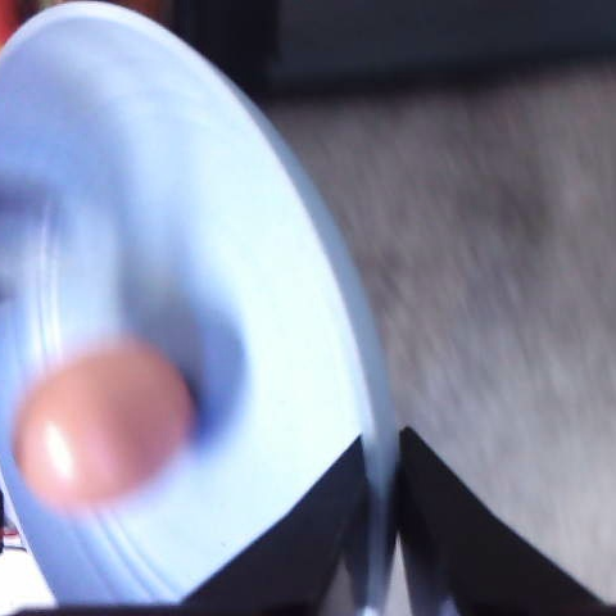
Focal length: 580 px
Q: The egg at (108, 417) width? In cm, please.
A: 5.4
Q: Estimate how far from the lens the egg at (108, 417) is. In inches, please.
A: 6.4
